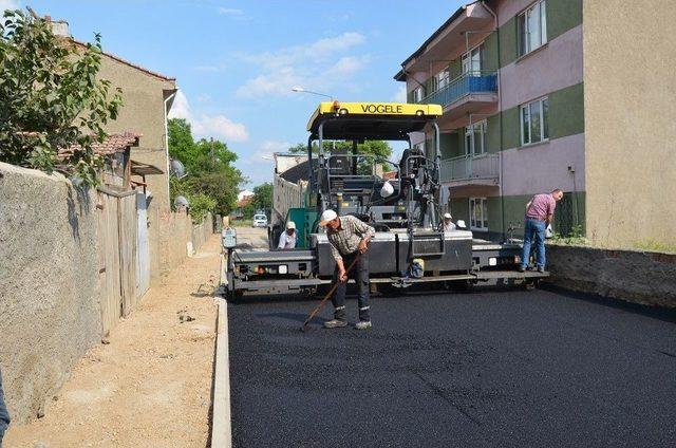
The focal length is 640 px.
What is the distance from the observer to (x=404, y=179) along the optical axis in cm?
1095

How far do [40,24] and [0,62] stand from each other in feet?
2.13

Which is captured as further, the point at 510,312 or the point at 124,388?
the point at 510,312

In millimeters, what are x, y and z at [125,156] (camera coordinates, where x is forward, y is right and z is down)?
(13156, -4345, -1369)

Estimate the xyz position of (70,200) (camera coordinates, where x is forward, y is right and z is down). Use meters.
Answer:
(6.26, -2.60, -0.23)

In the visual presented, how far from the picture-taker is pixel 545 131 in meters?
18.2

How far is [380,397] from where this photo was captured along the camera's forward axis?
212 inches

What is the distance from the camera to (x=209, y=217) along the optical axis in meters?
43.3

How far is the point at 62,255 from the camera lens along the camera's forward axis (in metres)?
5.85

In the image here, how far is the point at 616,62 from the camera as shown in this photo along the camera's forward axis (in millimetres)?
16219

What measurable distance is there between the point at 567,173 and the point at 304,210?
813 cm

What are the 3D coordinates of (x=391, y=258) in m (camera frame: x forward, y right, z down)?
(10.37, 0.86, 0.55)

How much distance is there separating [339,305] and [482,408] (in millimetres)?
3644

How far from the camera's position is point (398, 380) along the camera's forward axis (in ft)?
19.2

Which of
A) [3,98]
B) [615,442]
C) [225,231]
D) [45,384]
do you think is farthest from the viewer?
[225,231]

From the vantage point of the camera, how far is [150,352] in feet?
24.1

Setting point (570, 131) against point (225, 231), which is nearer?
point (225, 231)

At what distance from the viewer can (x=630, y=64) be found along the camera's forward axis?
16.3 metres

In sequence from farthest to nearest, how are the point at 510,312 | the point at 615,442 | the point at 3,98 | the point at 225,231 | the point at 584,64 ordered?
the point at 584,64 → the point at 225,231 → the point at 510,312 → the point at 3,98 → the point at 615,442

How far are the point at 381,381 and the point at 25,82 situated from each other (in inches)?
180

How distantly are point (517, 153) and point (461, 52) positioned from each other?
22.1 feet

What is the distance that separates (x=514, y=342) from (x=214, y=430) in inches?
156

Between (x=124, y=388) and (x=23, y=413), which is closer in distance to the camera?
(x=23, y=413)
